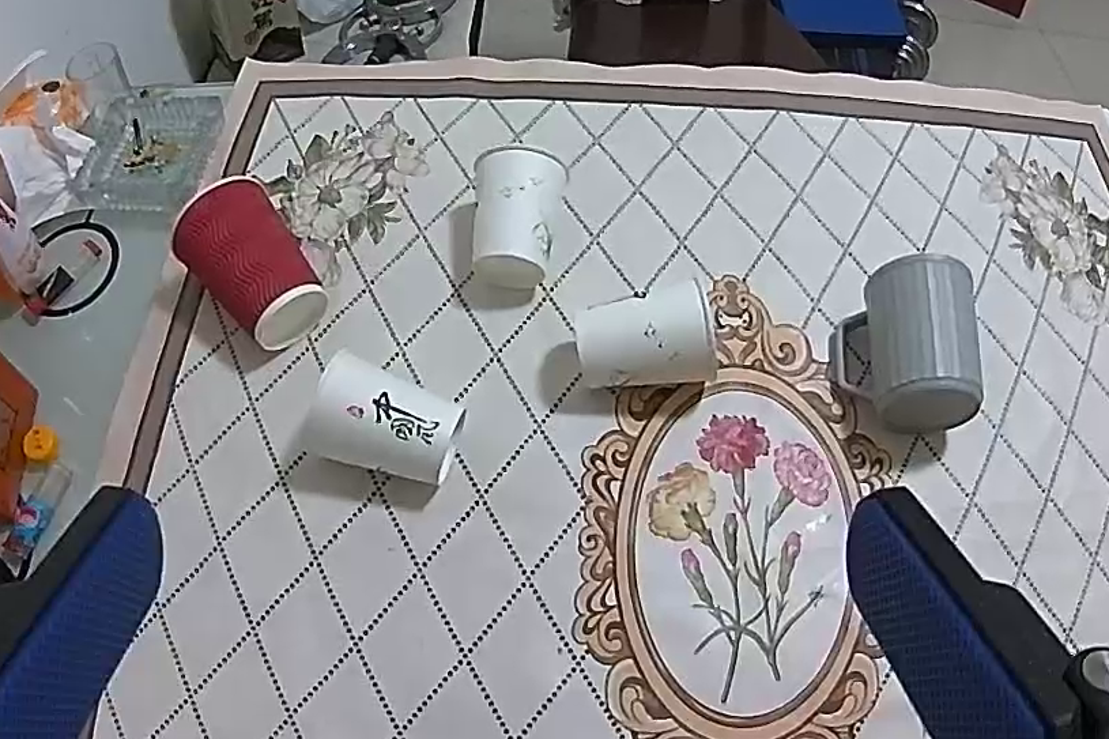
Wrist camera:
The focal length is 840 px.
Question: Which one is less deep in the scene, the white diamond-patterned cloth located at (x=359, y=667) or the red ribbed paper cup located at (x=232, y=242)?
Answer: The white diamond-patterned cloth.

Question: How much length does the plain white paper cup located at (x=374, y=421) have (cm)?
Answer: Approx. 9.0cm.

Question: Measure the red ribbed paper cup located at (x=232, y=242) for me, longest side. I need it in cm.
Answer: Approx. 12.9cm.

